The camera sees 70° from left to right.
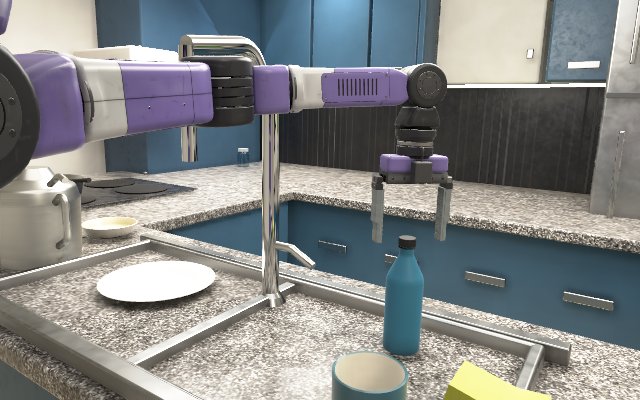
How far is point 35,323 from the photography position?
0.873m

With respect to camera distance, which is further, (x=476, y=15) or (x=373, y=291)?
(x=476, y=15)

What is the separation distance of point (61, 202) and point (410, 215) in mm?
1484

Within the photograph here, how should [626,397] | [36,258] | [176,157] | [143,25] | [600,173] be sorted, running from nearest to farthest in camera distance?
[626,397]
[36,258]
[600,173]
[143,25]
[176,157]

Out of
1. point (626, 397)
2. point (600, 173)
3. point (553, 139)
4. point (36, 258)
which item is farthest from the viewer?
point (553, 139)

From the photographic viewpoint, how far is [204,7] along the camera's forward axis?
128.24 inches

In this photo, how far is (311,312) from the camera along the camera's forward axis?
103.1cm

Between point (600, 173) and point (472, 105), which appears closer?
point (600, 173)

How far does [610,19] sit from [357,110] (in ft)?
5.253

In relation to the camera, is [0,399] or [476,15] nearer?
[0,399]

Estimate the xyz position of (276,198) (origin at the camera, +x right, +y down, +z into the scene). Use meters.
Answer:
(-0.097, -0.003, 1.029)

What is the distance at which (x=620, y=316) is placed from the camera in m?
1.830

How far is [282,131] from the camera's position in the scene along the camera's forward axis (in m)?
3.777

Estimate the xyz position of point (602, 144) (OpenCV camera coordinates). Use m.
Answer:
(1.287, -0.253, 2.093)

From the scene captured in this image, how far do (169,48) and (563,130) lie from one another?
2516 mm

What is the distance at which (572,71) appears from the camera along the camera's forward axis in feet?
8.517

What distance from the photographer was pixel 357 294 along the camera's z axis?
105.7cm

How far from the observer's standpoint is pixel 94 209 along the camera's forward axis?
6.548 ft

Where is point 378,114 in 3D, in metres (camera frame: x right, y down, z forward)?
(0.418, -0.611, 3.282)

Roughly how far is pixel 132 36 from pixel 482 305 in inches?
102.33

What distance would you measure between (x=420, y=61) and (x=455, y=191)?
0.962 meters

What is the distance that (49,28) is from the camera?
286.8cm

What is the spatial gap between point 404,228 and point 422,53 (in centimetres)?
137.5
